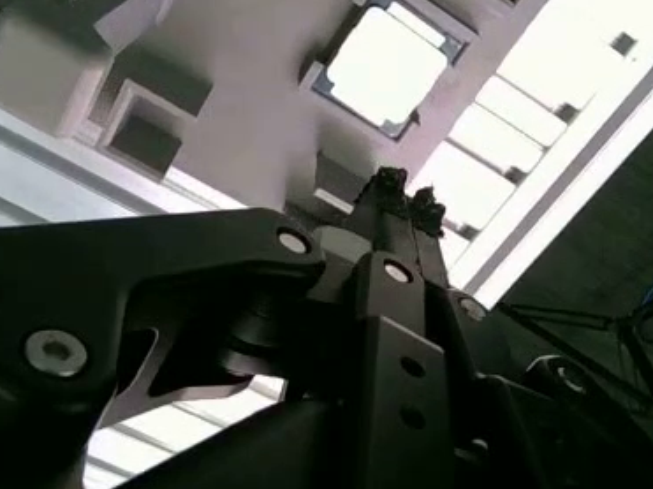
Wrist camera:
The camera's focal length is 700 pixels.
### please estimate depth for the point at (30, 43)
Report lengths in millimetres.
187 millimetres

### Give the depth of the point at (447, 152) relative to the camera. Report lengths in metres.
0.355 metres

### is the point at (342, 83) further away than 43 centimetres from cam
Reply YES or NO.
NO

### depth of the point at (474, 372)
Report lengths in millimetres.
108 millimetres

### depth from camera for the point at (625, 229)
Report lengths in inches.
51.5 inches

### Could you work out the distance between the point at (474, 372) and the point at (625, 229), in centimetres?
131.7 centimetres

